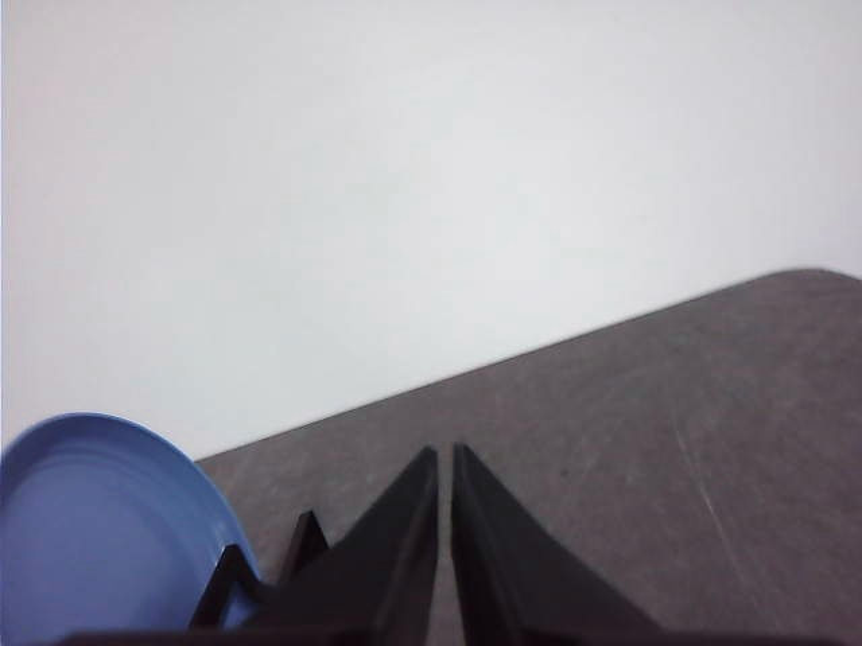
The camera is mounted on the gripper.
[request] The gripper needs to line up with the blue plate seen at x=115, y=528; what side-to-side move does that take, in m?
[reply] 0.200m to the left
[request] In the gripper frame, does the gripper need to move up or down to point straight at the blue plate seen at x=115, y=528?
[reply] down
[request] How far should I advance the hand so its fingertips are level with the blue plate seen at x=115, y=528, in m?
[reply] 0.198m
